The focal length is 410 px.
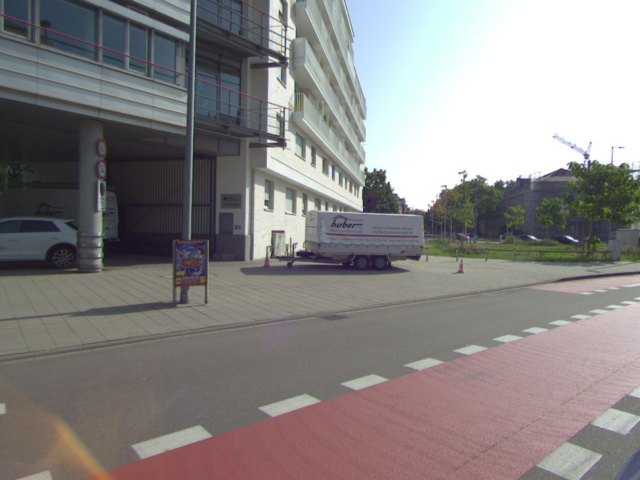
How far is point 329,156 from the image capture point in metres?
31.8

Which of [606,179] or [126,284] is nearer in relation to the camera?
[126,284]

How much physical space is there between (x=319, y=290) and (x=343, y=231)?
15.5 ft

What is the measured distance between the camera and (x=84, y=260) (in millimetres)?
12093

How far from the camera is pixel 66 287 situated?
380 inches

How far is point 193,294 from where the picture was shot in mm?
9374

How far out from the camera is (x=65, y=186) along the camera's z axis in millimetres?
16748

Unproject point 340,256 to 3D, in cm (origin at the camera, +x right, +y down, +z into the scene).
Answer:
(77, 59, 1527)

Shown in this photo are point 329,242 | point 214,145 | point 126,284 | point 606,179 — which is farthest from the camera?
point 606,179

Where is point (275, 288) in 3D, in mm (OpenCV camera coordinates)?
(-1123, 1180, 10543)

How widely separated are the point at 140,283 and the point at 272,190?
10.9 metres

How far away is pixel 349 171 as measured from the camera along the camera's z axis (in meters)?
40.9

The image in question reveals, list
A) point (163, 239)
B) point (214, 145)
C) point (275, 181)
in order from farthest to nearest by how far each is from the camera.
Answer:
1. point (275, 181)
2. point (163, 239)
3. point (214, 145)

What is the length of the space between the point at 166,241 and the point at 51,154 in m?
6.15

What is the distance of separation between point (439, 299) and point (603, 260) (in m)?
16.7

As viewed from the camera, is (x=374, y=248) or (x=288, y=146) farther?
(x=288, y=146)

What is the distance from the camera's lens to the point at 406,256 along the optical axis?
1588 cm

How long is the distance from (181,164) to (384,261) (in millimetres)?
9855

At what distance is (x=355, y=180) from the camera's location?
157ft

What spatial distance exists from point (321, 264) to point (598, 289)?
912 centimetres

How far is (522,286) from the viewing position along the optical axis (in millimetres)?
12636

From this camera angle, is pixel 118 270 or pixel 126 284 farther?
pixel 118 270

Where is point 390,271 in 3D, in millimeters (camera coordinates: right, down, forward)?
(2502, 1074, 14707)
